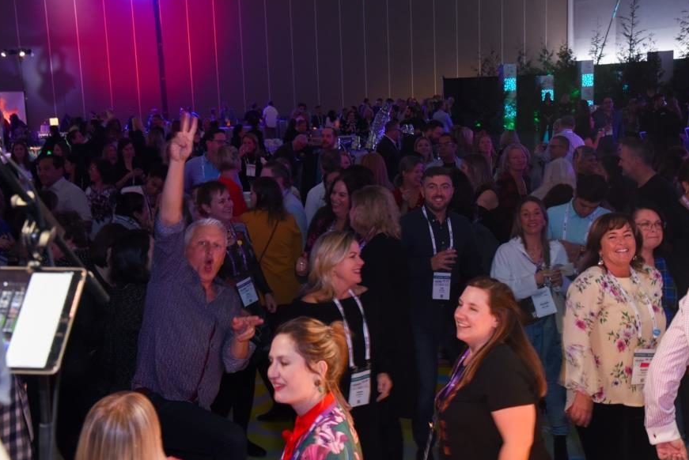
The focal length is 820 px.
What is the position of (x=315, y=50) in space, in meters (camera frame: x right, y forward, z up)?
(-0.76, 21.44, 4.67)

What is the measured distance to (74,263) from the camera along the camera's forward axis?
3.92ft

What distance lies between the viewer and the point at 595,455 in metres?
3.42

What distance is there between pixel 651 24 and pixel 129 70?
11990 mm

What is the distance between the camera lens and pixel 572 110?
11991 mm

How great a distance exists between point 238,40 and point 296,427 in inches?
762

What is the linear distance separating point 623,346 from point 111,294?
2.06 meters

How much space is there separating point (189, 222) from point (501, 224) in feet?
6.25

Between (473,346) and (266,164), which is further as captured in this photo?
(266,164)

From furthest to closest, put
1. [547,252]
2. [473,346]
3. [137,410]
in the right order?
[547,252] → [473,346] → [137,410]

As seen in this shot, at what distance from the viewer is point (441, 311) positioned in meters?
4.25

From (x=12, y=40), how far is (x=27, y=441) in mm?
18083

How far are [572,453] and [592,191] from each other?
55.0 inches

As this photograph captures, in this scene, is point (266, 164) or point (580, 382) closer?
point (580, 382)

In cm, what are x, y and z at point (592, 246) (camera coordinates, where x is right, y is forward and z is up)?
(102, 343, -7)

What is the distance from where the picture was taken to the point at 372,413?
10.7 feet

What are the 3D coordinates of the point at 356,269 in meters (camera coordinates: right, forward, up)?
(0.05, 3.22, -0.16)

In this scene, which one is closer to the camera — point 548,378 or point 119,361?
point 119,361

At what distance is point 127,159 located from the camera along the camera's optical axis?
782 cm

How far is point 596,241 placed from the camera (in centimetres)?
341

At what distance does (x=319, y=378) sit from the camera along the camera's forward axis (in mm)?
2369

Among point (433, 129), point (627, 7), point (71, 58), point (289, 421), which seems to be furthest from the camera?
point (71, 58)

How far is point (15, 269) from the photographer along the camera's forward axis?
1009 millimetres
